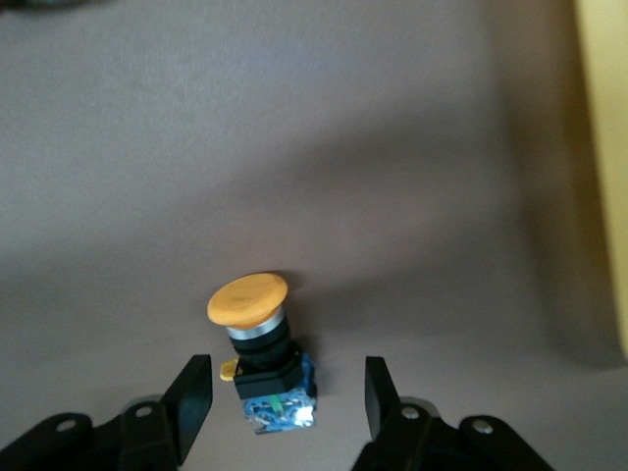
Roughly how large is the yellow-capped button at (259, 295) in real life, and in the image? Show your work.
True size: about 3.9 cm
Edge pixels: (211, 320), (286, 282)
Apparent size = sqrt((286 - 211)^2 + (320 - 282)^2) = 84 px
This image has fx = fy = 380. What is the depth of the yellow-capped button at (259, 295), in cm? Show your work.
Depth = focal length * true size / apparent size = 380 * 3.9 / 84 = 17.6 cm
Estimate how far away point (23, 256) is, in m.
0.20
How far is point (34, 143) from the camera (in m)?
0.18
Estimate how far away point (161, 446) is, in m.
0.09
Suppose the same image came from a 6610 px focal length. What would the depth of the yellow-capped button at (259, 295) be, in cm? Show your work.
Depth = focal length * true size / apparent size = 6610 * 3.9 / 84 = 306.9 cm
